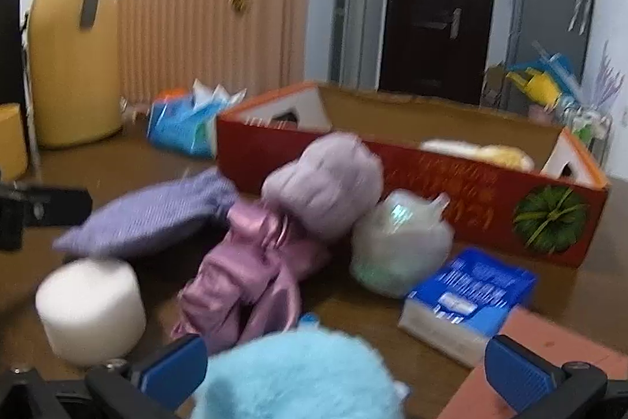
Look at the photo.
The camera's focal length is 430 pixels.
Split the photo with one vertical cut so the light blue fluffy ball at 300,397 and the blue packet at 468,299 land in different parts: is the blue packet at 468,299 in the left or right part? right
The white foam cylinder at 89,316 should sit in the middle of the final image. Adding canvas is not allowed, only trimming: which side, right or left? right
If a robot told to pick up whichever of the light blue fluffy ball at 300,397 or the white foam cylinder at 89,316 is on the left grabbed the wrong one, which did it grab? the light blue fluffy ball
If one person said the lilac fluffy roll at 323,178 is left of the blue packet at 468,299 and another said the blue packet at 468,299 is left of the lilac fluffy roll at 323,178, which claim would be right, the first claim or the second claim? the first claim
